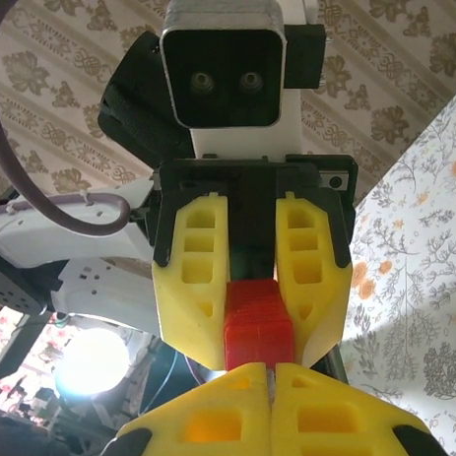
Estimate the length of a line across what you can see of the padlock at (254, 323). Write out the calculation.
Real span ≈ 1.9 cm
Edges: (225, 325), (292, 322)
Apparent span = sqrt((292 - 225)^2 + (325 - 322)^2) = 67 px
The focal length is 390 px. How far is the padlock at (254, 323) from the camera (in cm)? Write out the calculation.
Depth = focal length * real span / apparent span = 390 * 1.9 / 67 = 11.1 cm
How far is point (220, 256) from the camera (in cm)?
13.4
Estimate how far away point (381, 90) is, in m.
0.649
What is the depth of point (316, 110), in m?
0.662
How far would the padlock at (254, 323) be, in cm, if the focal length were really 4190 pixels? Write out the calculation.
Depth = focal length * real span / apparent span = 4190 * 1.9 / 67 = 118.8 cm
